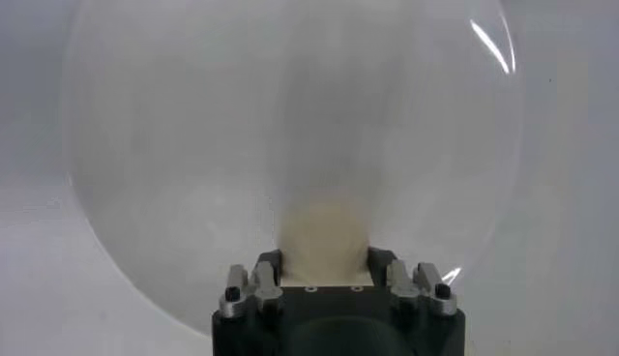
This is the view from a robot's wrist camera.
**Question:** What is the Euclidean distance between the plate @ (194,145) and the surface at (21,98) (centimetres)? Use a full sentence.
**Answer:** In the real scene, the plate @ (194,145) and the surface at (21,98) are separated by 10.6 centimetres, point to point.

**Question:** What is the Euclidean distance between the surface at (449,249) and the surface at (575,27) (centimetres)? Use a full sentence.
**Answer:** In the real scene, the surface at (449,249) and the surface at (575,27) are separated by 21.7 centimetres, point to point.

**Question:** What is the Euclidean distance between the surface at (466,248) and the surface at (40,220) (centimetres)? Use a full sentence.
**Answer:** In the real scene, the surface at (466,248) and the surface at (40,220) are separated by 31.8 centimetres, point to point.

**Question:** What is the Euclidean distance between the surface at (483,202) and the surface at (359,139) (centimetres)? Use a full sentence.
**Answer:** In the real scene, the surface at (483,202) and the surface at (359,139) are separated by 11.6 centimetres, point to point.

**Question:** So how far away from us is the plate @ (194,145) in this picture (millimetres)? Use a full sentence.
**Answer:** The estimated depth of the plate @ (194,145) from the camera is 216 millimetres.

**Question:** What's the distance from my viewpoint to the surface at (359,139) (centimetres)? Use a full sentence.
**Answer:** The range from the camera to the surface at (359,139) is 24.2 centimetres.

